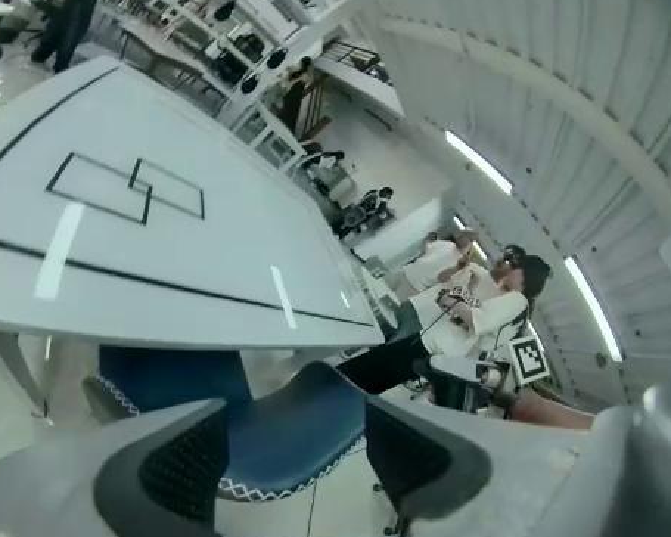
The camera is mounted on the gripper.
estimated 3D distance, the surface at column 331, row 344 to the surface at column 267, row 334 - 147 mm.
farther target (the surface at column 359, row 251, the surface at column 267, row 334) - The surface at column 359, row 251.
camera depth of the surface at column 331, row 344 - 356 mm.
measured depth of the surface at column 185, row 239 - 204 mm.
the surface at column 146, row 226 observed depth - 166 mm.
